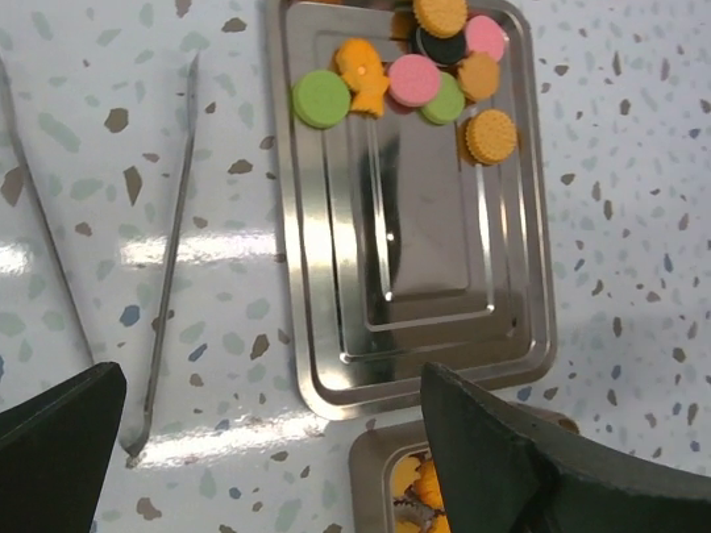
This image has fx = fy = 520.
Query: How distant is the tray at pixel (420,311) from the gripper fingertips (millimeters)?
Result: Approx. 307 millimeters.
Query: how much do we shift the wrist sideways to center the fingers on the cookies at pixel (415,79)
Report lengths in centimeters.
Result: Right by 10.7 centimeters.
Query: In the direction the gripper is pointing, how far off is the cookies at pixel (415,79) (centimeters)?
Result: Approx. 32.7 centimeters.
